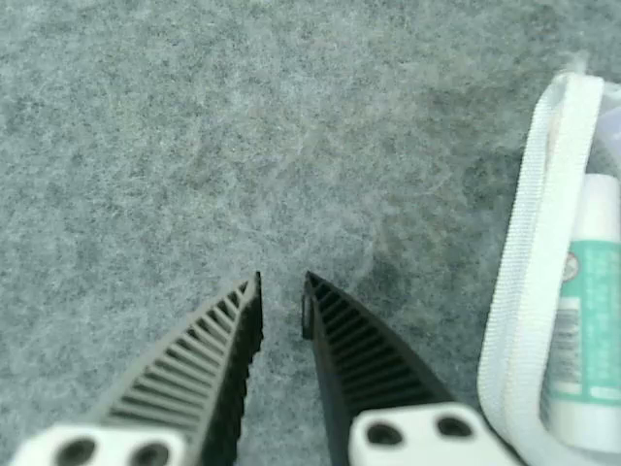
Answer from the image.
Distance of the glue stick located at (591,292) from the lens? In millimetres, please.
I'd estimate 129 millimetres.
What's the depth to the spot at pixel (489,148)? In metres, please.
The camera is 0.174 metres from the spot at pixel (489,148).
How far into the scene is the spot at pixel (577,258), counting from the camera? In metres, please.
The camera is 0.132 metres from the spot at pixel (577,258).
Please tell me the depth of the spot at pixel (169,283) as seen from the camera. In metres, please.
0.171 metres.
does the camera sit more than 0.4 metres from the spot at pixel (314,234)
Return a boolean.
False
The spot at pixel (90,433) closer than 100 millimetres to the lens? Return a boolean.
True
